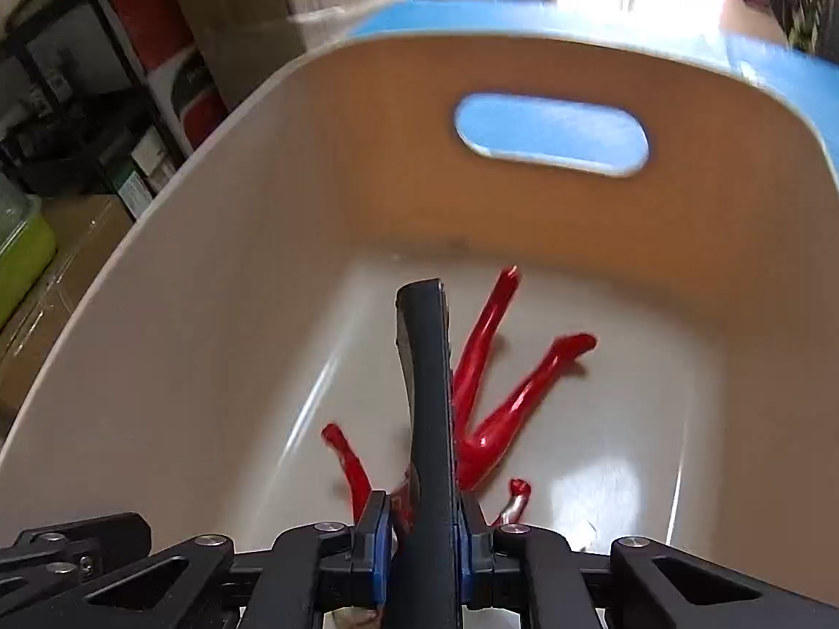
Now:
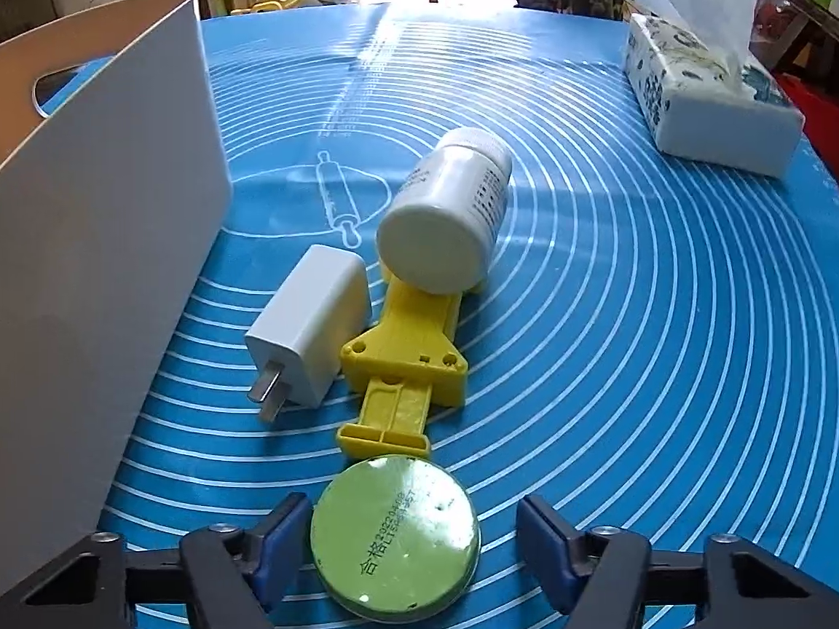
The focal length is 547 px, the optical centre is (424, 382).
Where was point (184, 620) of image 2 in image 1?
out of view
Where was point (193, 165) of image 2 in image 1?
[762, 326]
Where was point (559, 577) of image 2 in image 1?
on the gripper
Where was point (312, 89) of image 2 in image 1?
hidden
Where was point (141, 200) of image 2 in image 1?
[786, 408]
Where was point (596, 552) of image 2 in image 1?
on the gripper
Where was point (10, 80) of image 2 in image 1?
[426, 89]
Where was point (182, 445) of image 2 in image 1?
hidden
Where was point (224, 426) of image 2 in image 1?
hidden
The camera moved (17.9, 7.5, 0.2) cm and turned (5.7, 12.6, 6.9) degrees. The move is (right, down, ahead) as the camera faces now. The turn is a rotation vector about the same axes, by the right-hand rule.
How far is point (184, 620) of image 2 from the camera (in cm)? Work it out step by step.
Same point in image 1: out of view, so can't triangulate
Estimated depth ≈ 14.8 cm
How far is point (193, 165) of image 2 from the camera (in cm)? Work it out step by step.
Same point in image 1: (762, 326)
Lens distortion: too large to triangulate
Estimated depth ≈ 19.9 cm
